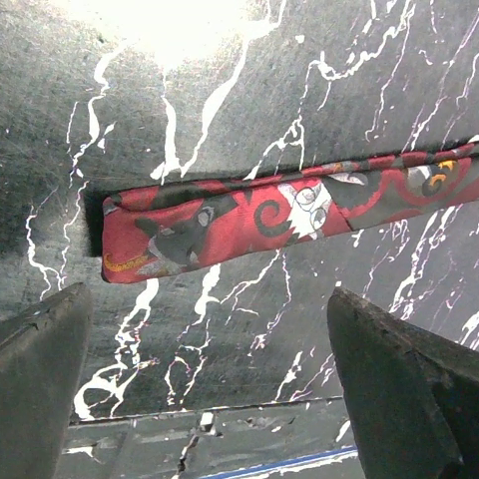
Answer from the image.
| forward reach from the fingertips to the limp red-and-black patterned fabric necktie | 4 cm. |
